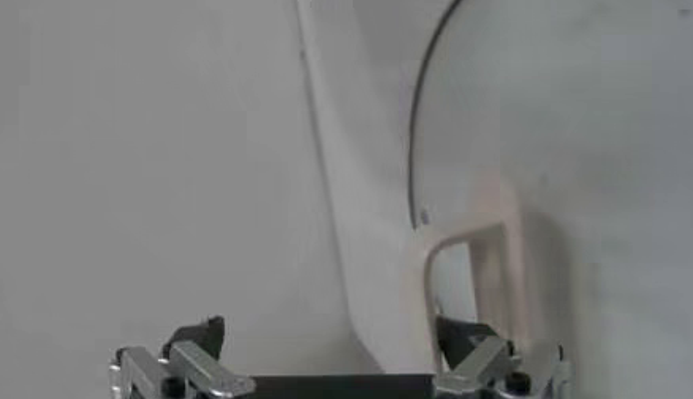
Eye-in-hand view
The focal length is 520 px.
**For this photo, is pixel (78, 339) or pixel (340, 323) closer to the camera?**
Pixel (78, 339)

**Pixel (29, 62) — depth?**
0.497m

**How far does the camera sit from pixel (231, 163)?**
0.571m

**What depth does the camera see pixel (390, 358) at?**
0.516m

